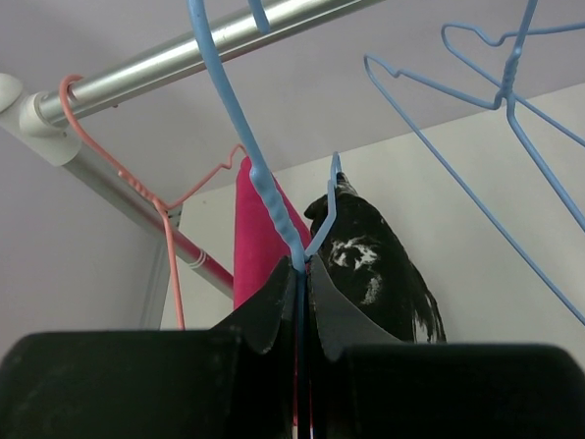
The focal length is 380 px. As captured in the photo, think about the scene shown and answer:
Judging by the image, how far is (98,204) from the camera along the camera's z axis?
0.755 metres

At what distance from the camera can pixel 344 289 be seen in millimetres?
254

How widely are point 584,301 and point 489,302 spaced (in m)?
0.106

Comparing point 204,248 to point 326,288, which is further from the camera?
point 204,248

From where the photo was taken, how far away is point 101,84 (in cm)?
21.5

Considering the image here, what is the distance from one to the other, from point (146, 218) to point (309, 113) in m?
0.414

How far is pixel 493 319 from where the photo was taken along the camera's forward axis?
49.3cm

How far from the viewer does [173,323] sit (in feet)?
2.305

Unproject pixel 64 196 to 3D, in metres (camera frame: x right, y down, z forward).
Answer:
(-0.409, -0.040, 0.686)

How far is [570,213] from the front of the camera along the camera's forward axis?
1.706ft

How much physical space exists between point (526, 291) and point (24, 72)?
0.809 metres

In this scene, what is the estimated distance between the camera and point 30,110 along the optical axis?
0.230 meters

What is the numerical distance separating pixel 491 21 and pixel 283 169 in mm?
437

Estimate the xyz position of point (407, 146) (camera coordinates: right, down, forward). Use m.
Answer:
(0.210, -0.132, 0.694)

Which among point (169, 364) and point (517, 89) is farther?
point (517, 89)

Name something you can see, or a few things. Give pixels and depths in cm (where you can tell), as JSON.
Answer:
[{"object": "rail", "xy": [157, 67], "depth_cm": 20.3}, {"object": "blue hanger", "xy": [265, 185]}]

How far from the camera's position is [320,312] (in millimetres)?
89

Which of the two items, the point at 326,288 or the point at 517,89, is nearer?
the point at 326,288
